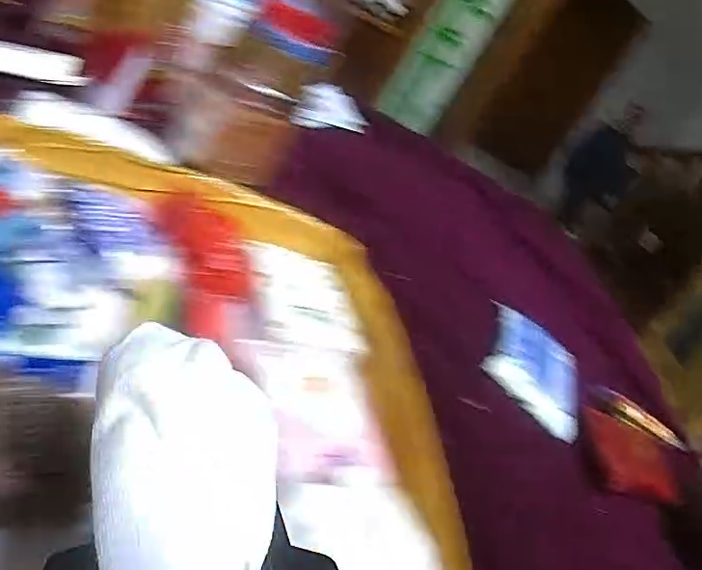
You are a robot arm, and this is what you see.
What's the z-distance of the white sock at (184, 503) from the camera?
0.087 metres
I'd like the distance from the camera to the spot at pixel (172, 235).
0.287 metres
What's the distance from my viewpoint to the spot at pixel (155, 216)?
0.291 metres
In this picture, how far from the camera is the spot at pixel (548, 65)?
4.603 metres
The spot at pixel (606, 473) or the spot at pixel (652, 452), which one's closer?
the spot at pixel (606, 473)
What's the depth to the spot at pixel (513, 309)?
0.568 metres
Estimate the true distance between the spot at pixel (172, 235) and the white sock at (184, 503).
0.218 metres
What distance separates the spot at pixel (591, 519) from the camera?
0.378 metres
